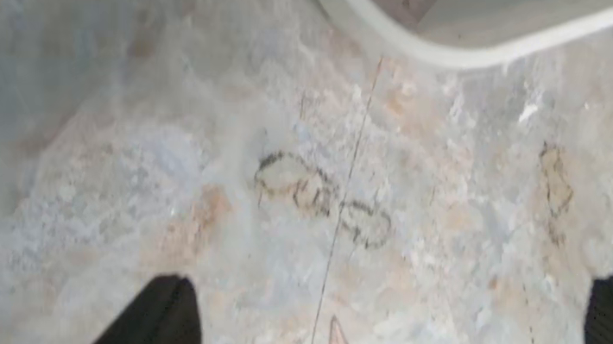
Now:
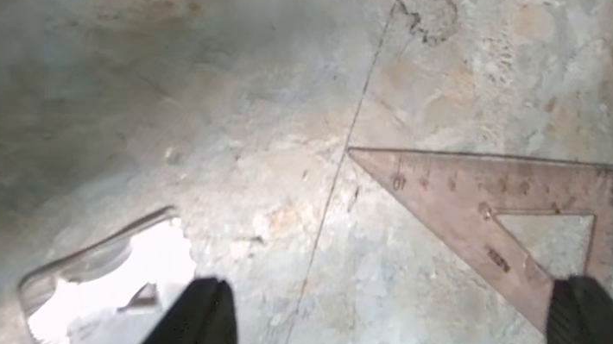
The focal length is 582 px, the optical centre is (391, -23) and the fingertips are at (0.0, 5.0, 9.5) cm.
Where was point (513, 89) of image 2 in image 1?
[452, 274]
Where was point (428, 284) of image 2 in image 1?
out of view
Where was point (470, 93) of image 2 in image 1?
[413, 282]
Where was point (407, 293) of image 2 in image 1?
out of view
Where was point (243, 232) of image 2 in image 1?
out of view
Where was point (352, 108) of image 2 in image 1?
[315, 305]
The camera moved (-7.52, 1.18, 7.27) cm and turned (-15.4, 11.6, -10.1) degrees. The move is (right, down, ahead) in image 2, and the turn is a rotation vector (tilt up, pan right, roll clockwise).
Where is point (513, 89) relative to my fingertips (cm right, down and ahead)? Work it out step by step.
Match in image 1: (452, 274)
Lens distortion: small
Corrected for the turn = (452, 274) rotated by (15.4, -11.6, 10.1) degrees = (298, 94)
Disparity in x = 298 - 513 = -215 px
Pixels from centre = 298 - 391 = -93 px
Depth = (focal length × move right - pixels from centre × move ahead) / disparity = (582 × (-7.52) - (-93) × 7.27) / (-215) = (-4376.64 - (-676.11)) / (-215) = -3700.53 / (-215) = 17.2 cm
Right of the camera ≈ 3.6 cm
Down from the camera ≈ 3.1 cm
Offset = (right, down, depth) - fingertips = (3.6, 3.1, 17.2) - (0.0, 5.0, 9.5) = (3.6, -1.9, 7.7) cm
Between the fingers? no
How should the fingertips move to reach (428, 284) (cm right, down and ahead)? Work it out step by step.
Match in image 1: out of view, so can't triangulate
Depth by eye ≈ 16.5 cm
Right of the camera ≈ 1.1 cm
Down from the camera ≈ 8.1 cm
Offset = (right, down, depth) - fingertips = (1.1, 8.1, 16.5) - (0.0, 5.0, 9.5) = (1.1, 3.1, 7.0) cm
Between the fingers? no
